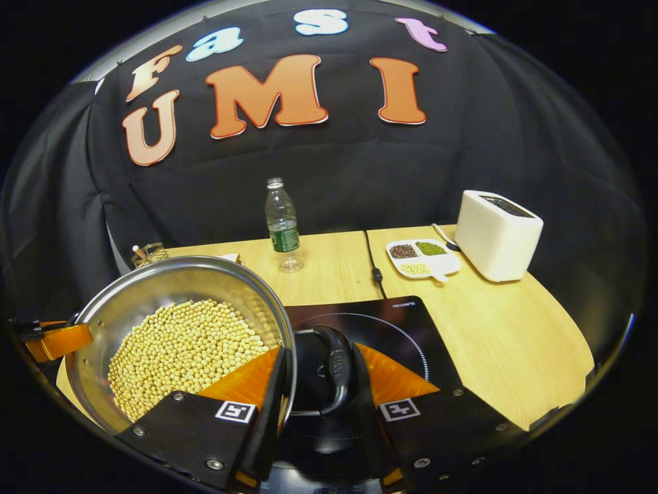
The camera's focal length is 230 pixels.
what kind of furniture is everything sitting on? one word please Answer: table
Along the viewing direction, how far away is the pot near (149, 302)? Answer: 21.1 centimetres.
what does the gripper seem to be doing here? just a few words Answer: holding a pan by its handle
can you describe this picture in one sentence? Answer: a gripper with orange fingers is around the black handle of a metal pan full of pale yellow beans, with a cooktop, a plastic bottle, a divided white dish and a white boxy appliance nearby, and colorful letters on a black curtain behind.
